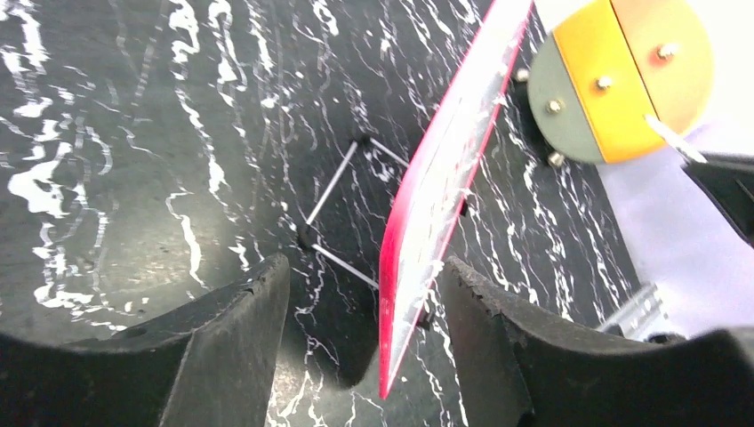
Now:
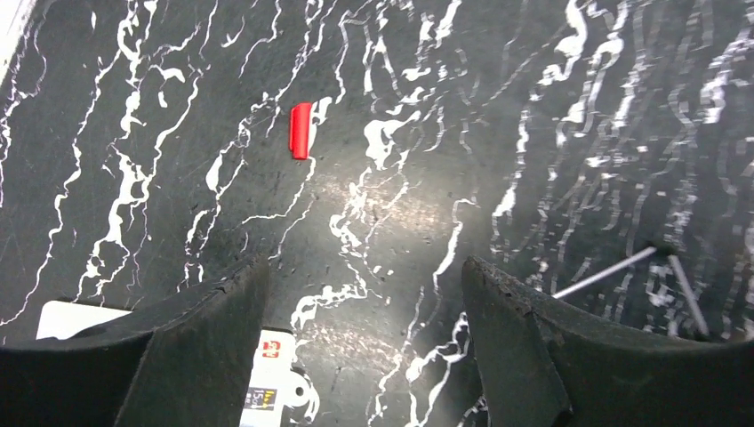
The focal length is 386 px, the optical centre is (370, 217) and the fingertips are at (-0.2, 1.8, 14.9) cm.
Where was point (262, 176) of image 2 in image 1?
out of view
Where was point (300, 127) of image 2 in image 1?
out of view
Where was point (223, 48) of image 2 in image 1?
out of view
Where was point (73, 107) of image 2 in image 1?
out of view
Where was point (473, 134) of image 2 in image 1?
[142, 135]
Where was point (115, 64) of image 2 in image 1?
out of view
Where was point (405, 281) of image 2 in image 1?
[166, 297]
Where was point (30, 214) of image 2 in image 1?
out of view
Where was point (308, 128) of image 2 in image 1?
out of view
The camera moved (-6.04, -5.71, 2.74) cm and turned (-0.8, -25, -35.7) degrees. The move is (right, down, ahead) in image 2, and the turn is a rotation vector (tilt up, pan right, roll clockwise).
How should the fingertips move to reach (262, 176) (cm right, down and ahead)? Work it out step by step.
In image 1: out of view, so can't triangulate
Depth by eye: about 29.3 cm
Right of the camera = (x - centre x) * depth / focal length = (262 - 370) * 29.3 / 386 = -8.2 cm
Down from the camera = (y - centre y) * depth / focal length = (176 - 217) * 29.3 / 386 = -3.1 cm
Offset = (right, down, depth) - fingertips = (-8.2, -3.1, 29.3) - (-0.2, 1.8, 14.9) = (-8.0, -4.9, 14.4) cm
Would the fingertips close on that exact spot? no
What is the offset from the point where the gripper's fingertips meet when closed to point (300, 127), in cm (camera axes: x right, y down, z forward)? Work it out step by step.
In image 1: out of view, so can't triangulate
Depth by eye: about 29.0 cm
Right of the camera = (x - centre x) * depth / focal length = (300 - 370) * 29.0 / 386 = -5.3 cm
Down from the camera = (y - centre y) * depth / focal length = (127 - 217) * 29.0 / 386 = -6.8 cm
Offset = (right, down, depth) - fingertips = (-5.3, -6.8, 29.0) - (-0.2, 1.8, 14.9) = (-5.1, -8.6, 14.1) cm
Would the fingertips close on that exact spot? no
